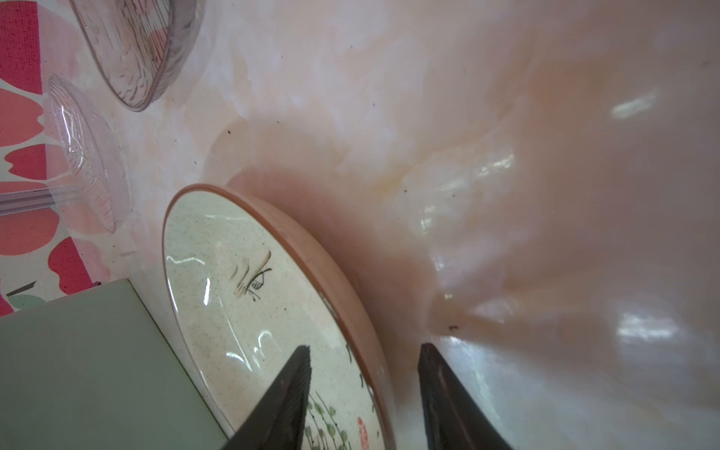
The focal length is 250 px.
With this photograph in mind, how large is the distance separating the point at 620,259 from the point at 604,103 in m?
0.038

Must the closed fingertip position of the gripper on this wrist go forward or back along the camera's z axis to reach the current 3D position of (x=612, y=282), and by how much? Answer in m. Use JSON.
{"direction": "back", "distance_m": 0.025}

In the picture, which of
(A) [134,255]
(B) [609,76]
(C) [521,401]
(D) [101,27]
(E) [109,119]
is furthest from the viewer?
(A) [134,255]

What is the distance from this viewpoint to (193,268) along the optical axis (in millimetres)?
173

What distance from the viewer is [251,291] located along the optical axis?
16.9 cm

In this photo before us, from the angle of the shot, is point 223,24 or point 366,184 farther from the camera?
point 223,24

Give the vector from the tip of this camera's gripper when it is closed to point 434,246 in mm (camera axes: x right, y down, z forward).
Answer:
(28, -39, 0)

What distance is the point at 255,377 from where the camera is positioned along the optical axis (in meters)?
0.192

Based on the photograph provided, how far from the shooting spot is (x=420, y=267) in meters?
0.100

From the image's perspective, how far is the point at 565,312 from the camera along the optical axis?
0.253ft

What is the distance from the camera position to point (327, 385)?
0.151m

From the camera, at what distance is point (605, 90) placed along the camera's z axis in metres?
0.060

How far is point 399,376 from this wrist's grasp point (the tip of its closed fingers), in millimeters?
42

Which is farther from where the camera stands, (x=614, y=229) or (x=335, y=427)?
(x=335, y=427)

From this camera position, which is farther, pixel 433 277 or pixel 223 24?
pixel 223 24

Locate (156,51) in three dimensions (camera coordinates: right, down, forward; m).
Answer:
(-0.137, -0.100, 0.165)

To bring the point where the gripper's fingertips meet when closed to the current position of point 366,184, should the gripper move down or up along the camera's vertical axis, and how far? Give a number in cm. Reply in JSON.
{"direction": "up", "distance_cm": 6.2}

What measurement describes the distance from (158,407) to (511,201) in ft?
1.437

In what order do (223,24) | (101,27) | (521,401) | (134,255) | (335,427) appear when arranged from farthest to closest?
(134,255) > (101,27) > (335,427) > (223,24) > (521,401)

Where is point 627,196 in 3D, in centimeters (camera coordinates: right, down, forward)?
(6.6, -0.4, 6.3)

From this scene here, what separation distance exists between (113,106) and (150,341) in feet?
0.962

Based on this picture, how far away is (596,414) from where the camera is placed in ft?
0.262

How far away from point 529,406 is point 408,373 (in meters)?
0.048

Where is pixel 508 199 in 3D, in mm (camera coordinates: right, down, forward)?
(45, -4, 78)

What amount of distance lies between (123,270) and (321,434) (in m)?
0.430

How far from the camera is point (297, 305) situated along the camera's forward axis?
145 millimetres

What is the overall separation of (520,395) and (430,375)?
0.044 metres
